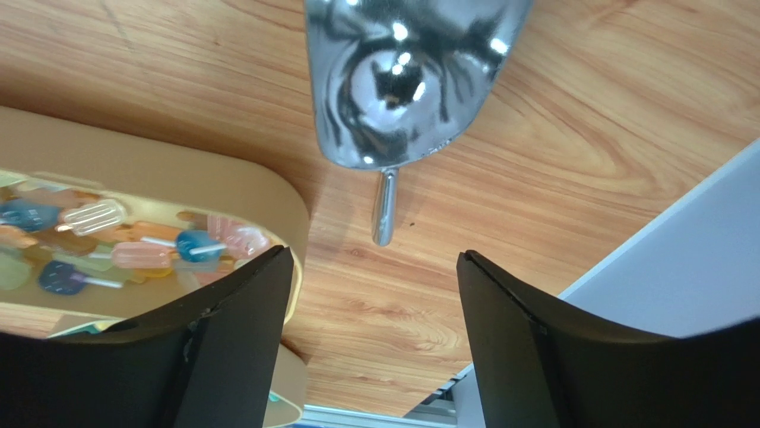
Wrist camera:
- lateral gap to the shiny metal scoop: Right 1.1 centimetres
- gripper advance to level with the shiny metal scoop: 3.8 centimetres
